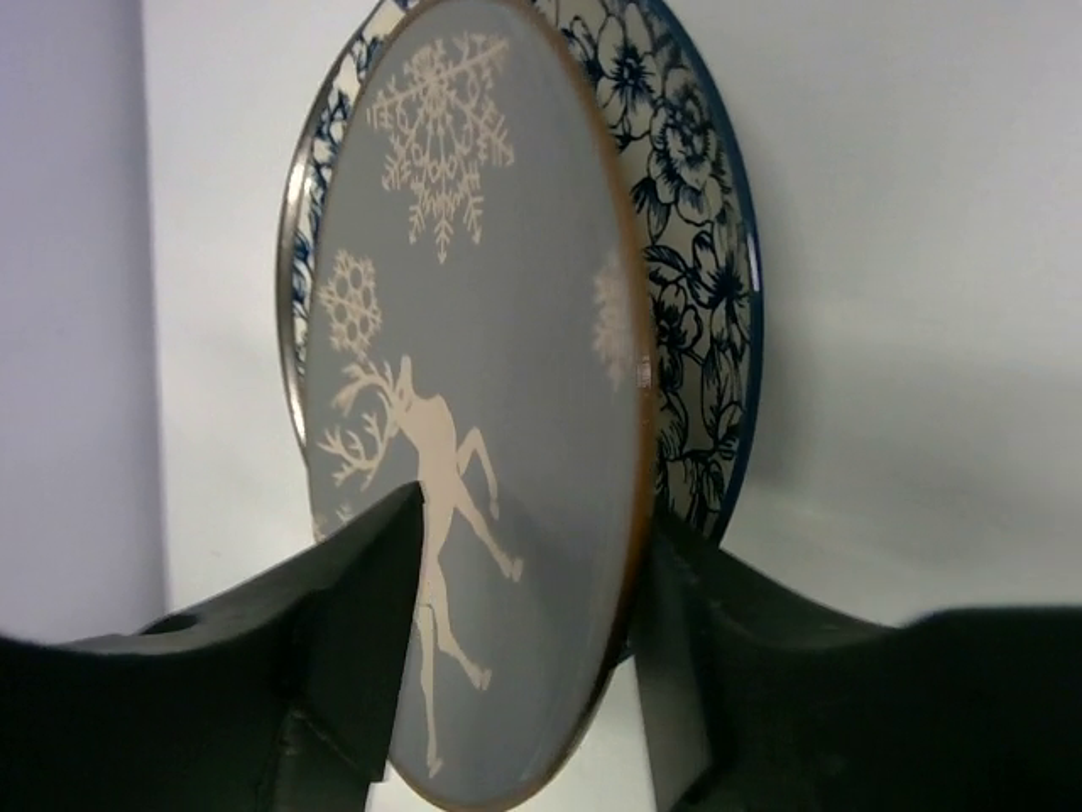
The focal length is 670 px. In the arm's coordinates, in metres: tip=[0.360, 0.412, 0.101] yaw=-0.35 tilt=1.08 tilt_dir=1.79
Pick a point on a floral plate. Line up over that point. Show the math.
Floral plate: at (682, 168)
Where the gripper would land: (527, 496)
Offset right in the picture: about 0.030 m
Offset up in the picture: about 0.069 m
Picture right, in the arm's axes = (cos(yaw), sin(yaw)) = (cos(-0.35), sin(-0.35)) = (0.939, -0.343)
Picture up, in the arm's axes = (-sin(yaw), cos(yaw)) = (0.343, 0.939)
Move = offset right * picture right + offset up * picture up = 0.030 * (0.939, -0.343) + 0.069 * (0.343, 0.939) = (0.052, 0.055) m
New position = tip + move = (0.360, 0.412) + (0.052, 0.055) = (0.412, 0.467) m
Distance to move = sqrt(0.052^2 + 0.055^2) = 0.076 m
Lined up before the move (within 0.02 m)? 0.076 >= 0.02, so no
